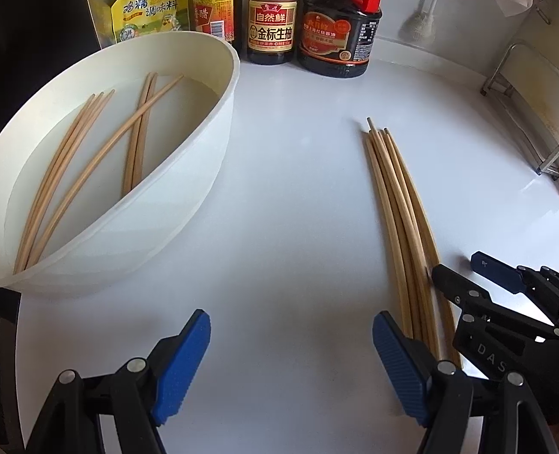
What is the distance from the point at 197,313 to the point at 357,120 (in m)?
0.248

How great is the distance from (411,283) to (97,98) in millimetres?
383

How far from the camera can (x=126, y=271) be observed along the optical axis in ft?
0.483

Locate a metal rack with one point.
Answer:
[549, 100]

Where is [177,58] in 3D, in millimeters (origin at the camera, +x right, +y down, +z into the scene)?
(-114, -188, 232)

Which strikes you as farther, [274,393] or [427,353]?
[274,393]

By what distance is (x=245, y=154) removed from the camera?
0.225 m

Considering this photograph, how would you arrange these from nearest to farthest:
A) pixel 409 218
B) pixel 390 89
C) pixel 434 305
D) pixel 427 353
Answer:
pixel 427 353 → pixel 434 305 → pixel 409 218 → pixel 390 89

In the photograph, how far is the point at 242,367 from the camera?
142 millimetres

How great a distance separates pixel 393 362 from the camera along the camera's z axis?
84 mm

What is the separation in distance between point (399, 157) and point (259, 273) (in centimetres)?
17.2

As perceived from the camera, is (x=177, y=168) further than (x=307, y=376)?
No

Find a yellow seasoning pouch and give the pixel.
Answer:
(148, 5)

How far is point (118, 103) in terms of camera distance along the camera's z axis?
0.231m

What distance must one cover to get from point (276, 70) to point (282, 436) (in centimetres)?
38.5

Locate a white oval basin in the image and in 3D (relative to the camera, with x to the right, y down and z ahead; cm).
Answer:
(189,180), at (-5.0, -2.6, 13.9)

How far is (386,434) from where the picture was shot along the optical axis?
119 mm

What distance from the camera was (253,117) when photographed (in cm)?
25.2

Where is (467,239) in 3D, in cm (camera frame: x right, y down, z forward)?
(17.1, 0.9, 19.4)

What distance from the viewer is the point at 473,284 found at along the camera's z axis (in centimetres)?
13.1
